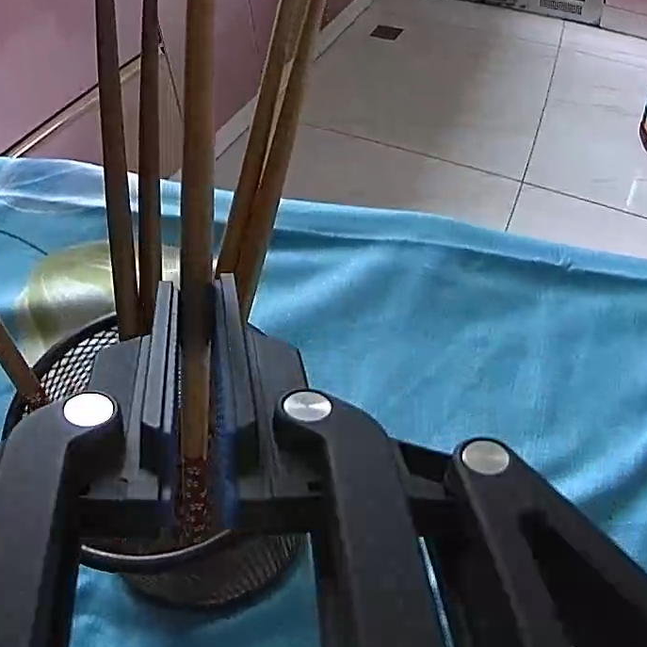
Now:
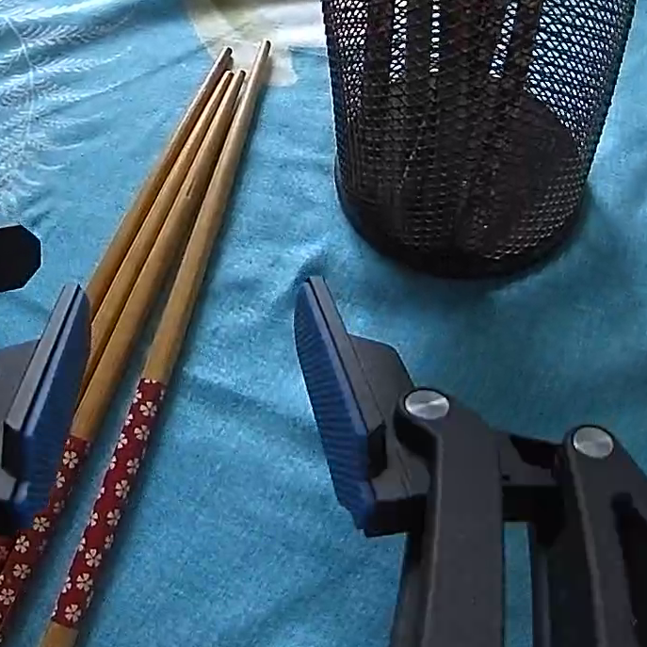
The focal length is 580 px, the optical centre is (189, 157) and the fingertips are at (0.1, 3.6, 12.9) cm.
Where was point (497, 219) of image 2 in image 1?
[209, 580]
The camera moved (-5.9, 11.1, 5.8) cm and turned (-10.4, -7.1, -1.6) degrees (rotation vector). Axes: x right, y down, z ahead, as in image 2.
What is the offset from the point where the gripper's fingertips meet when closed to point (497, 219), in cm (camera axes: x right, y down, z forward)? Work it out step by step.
In image 1: (209, 580)
Lens distortion: too large to triangulate
Depth by eye ≈ 13.2 cm
Right of the camera ≈ 7.8 cm
Down from the camera ≈ 1.6 cm
From the fingertips = (right, down, depth) − fingertips = (7.8, 1.6, 13.2) − (0.1, 3.6, 12.9) = (7.7, -2.0, 0.3) cm
Would closing now pinch that exact spot? no
